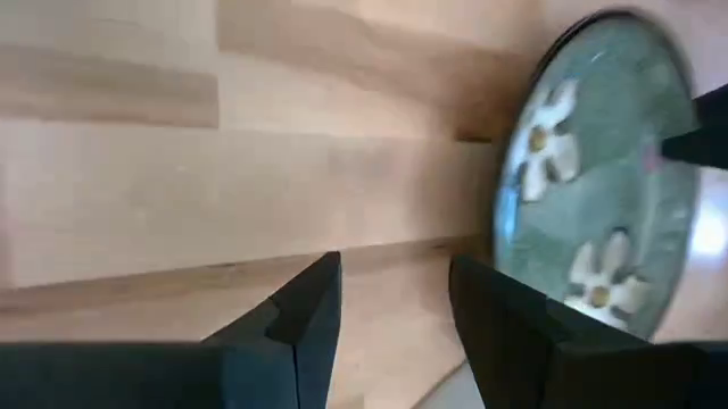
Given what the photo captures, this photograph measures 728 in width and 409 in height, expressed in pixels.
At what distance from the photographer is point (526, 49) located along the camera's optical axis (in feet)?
0.613

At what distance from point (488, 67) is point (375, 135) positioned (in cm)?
7.2

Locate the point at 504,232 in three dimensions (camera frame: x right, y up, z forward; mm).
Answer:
(65, -11, 174)

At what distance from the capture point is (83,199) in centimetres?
10.1

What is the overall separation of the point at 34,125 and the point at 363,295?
118mm

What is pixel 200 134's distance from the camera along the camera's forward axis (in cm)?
11.4

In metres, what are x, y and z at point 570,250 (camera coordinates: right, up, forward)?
(0.113, -0.023, 0.204)

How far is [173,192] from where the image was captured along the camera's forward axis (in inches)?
4.41

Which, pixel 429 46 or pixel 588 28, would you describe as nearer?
pixel 429 46

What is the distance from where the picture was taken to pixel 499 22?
175 millimetres

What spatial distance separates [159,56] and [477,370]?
4.75 inches

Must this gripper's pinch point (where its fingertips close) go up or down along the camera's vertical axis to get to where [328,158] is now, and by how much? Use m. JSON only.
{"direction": "up", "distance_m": 0.038}

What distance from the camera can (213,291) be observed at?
122 mm

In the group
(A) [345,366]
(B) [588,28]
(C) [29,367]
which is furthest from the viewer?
(B) [588,28]

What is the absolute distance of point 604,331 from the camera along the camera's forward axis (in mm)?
63

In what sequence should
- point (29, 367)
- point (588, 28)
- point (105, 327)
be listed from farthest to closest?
1. point (588, 28)
2. point (105, 327)
3. point (29, 367)

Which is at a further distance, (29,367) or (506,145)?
(506,145)

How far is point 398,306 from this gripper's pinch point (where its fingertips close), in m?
0.059

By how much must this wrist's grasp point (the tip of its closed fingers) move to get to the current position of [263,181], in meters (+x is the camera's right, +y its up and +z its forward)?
(-0.045, 0.029, 0.016)

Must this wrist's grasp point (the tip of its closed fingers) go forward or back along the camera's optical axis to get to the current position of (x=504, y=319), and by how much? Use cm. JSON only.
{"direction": "back", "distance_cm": 3.6}

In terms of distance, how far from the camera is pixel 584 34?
0.179 meters

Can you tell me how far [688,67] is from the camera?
28.8 cm

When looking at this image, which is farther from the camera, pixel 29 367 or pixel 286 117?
pixel 286 117

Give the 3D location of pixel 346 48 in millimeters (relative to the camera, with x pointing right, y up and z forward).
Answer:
(-7, 59, 136)

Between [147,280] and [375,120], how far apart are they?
0.317 ft

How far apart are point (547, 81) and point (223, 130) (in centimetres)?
14.8

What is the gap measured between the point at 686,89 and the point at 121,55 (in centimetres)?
28.4
